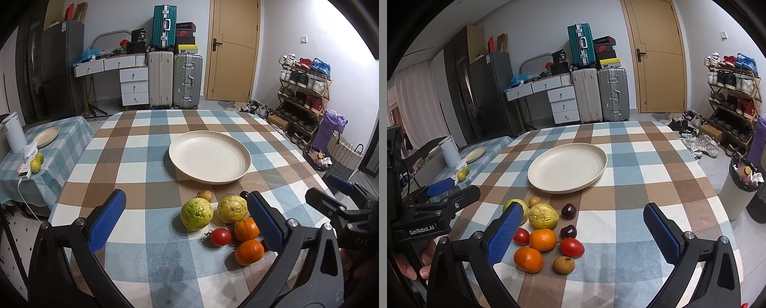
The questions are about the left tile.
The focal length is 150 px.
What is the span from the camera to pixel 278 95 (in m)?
1.728

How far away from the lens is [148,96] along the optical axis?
1855 millimetres

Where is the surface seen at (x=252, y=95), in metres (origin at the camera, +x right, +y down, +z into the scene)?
(1.465, -1.160, 2.822)

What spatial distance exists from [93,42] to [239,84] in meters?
2.849

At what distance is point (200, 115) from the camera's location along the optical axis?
659 millimetres

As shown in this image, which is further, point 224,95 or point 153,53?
point 224,95

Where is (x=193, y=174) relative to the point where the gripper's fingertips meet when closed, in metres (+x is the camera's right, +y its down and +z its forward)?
(0.018, 0.029, 0.214)

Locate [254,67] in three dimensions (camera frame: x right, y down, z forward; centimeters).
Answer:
(144.0, -168.9, 245.3)

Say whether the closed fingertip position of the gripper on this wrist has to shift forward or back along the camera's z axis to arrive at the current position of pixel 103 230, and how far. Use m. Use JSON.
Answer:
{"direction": "back", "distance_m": 0.063}

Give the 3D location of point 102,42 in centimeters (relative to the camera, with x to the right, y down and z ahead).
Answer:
(-134.9, -171.0, 158.4)

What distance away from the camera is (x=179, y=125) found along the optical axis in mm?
560

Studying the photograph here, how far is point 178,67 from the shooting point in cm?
166.9

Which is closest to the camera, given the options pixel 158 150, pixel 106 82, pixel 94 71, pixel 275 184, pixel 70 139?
pixel 275 184

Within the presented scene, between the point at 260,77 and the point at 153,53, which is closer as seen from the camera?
the point at 153,53

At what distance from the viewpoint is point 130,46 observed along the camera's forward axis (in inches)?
57.73

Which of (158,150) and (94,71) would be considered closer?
(158,150)

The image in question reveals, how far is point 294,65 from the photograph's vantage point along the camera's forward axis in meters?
1.283

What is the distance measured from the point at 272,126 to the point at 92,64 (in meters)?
2.411

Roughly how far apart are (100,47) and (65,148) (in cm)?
201.1

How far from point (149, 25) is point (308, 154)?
2603 millimetres

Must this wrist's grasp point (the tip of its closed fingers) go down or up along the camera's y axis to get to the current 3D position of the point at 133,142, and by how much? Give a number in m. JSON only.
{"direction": "up", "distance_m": 0.052}

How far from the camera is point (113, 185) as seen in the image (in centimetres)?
29.9

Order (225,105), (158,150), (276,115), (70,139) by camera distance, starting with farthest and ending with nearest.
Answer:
(225,105), (276,115), (70,139), (158,150)

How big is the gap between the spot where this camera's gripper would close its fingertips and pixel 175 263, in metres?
0.158

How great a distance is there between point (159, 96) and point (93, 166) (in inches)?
67.14

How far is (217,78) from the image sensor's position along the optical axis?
8.166 ft

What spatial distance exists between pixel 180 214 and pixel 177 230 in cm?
3.2
